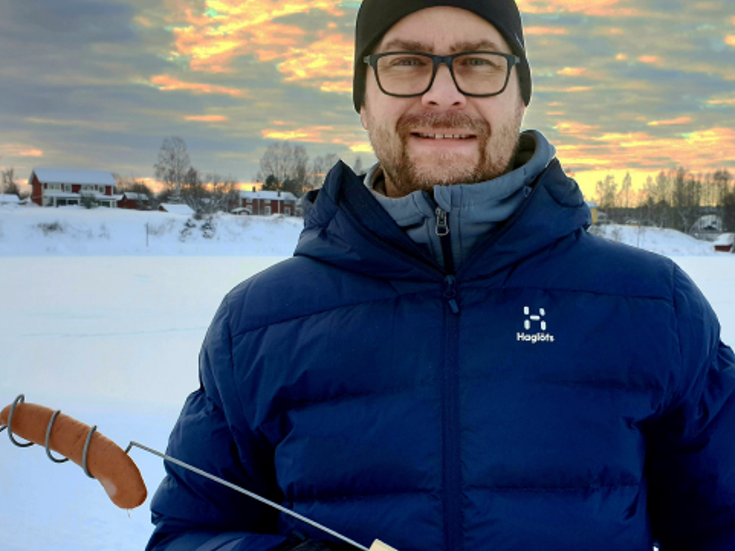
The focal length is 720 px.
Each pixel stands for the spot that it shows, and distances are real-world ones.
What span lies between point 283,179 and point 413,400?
260 feet

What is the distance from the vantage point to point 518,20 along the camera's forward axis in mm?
2056

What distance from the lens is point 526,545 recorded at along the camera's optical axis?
1409 mm

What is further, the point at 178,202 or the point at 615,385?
the point at 178,202

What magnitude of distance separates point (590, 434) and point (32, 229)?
155ft

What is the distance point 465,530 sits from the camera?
56.2 inches

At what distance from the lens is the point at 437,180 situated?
1695 mm

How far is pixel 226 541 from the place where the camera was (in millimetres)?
1635

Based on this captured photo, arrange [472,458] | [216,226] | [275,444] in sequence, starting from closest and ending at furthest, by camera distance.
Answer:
[472,458] < [275,444] < [216,226]

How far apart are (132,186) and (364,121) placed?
274 feet

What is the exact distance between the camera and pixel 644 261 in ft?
5.34

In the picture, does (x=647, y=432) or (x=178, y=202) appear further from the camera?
(x=178, y=202)

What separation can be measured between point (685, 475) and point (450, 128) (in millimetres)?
975

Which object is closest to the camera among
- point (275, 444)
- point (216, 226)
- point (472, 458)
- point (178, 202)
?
point (472, 458)

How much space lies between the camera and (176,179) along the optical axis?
243 feet

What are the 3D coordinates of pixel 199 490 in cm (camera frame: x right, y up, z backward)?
(-39, -50, -176)

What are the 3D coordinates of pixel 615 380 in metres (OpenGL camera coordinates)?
(0.53, -0.23, -1.48)

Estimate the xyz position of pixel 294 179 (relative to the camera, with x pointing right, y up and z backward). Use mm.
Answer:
(-7537, 10129, -77941)

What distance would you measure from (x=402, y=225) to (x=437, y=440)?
0.51 metres

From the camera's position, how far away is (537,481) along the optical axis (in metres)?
1.44

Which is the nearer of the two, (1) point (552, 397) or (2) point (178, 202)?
(1) point (552, 397)

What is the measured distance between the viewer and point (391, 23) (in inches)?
75.6

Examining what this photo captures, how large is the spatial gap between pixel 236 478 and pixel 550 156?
1076 millimetres
